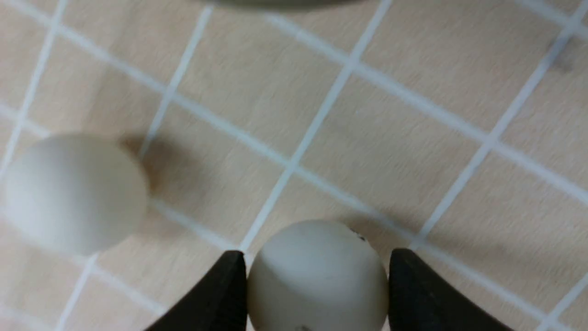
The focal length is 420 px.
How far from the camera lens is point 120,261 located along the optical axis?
0.16m

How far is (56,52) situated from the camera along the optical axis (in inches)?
5.72

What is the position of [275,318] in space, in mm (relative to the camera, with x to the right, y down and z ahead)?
(-6, 33, 96)

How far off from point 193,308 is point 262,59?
3.17 inches

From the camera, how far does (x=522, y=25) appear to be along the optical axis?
0.389 ft

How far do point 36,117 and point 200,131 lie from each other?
0.06 meters

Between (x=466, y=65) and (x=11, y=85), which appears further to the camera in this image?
(x=11, y=85)

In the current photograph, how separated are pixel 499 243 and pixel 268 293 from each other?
76 mm

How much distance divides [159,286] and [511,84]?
5.38 inches

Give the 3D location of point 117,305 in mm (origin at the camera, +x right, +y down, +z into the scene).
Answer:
(-71, 51, 160)

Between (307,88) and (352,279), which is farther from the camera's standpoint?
(307,88)

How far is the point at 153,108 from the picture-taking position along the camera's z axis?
143mm

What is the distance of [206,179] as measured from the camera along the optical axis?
0.14 m

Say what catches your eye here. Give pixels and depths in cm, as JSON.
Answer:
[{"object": "tablecloth", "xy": [367, 138], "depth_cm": 13.1}, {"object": "ball", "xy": [318, 281], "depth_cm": 9.5}]

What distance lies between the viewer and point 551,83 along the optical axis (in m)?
0.12

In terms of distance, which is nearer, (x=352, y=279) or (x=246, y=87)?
(x=352, y=279)

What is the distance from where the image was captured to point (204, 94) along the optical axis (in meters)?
0.14

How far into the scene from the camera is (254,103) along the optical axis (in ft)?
0.45
